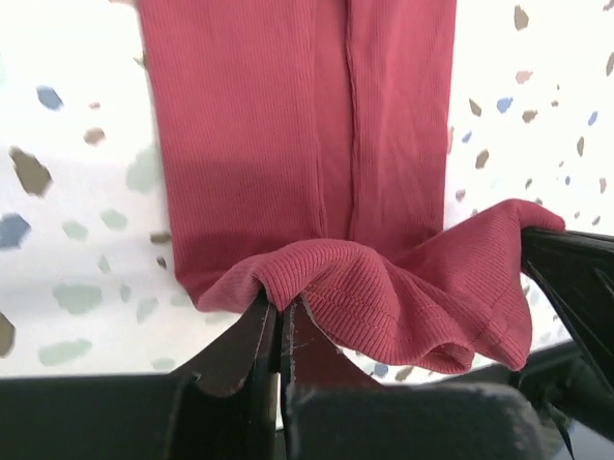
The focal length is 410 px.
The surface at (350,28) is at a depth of 21 cm.
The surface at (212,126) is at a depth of 19 cm.
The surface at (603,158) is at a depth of 37 cm.
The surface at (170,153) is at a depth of 18 cm.
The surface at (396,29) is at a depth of 22 cm.
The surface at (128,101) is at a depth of 17 cm.
